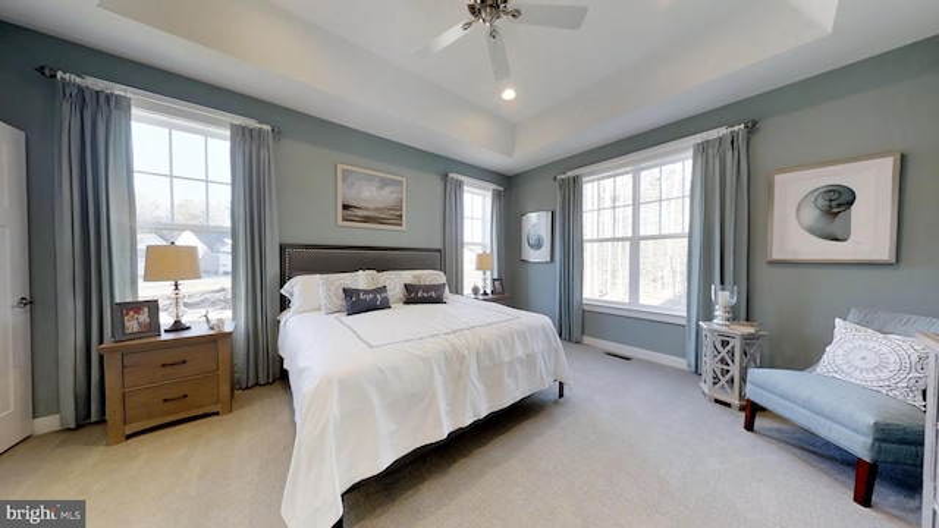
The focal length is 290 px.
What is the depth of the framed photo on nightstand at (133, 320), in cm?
213.3
